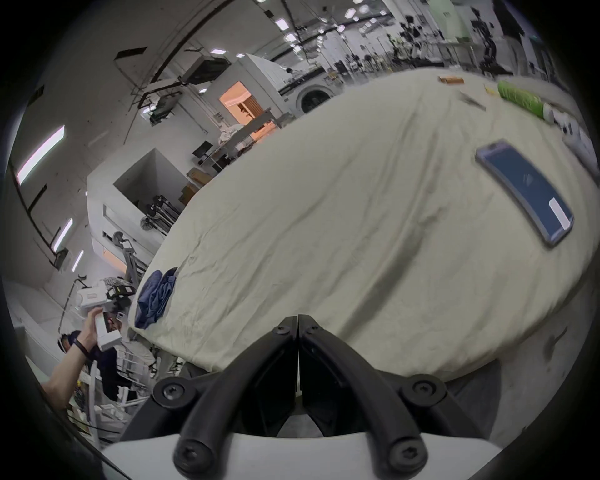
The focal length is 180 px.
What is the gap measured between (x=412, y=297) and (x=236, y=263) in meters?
0.274

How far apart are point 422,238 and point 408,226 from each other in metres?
0.022

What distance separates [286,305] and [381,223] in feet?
0.464

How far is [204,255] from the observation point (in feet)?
1.346

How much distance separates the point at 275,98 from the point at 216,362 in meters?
7.246

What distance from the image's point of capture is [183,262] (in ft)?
1.580

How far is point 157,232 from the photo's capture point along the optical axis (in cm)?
351.0

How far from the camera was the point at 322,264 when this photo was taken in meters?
0.201

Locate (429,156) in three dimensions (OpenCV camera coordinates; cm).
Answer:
(18.1, -11.8, 18.9)

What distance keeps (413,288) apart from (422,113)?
37.2cm

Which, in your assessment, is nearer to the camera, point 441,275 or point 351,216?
point 441,275

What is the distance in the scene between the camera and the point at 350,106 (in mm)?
523

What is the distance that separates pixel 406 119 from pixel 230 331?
19.62 inches

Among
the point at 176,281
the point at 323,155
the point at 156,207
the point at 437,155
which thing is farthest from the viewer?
the point at 156,207

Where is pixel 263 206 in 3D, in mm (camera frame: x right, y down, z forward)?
(-81, -74, 378)

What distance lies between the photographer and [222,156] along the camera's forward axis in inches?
220.19

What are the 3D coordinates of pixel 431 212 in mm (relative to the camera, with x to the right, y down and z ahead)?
(136, -29, 151)

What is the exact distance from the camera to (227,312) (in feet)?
0.794

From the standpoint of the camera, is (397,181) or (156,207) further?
(156,207)

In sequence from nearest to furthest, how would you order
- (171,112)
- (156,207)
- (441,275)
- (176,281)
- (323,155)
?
1. (441,275)
2. (323,155)
3. (176,281)
4. (156,207)
5. (171,112)

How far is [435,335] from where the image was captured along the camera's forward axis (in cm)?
9.6

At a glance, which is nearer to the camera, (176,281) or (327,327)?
(327,327)

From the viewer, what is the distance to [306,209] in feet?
0.914
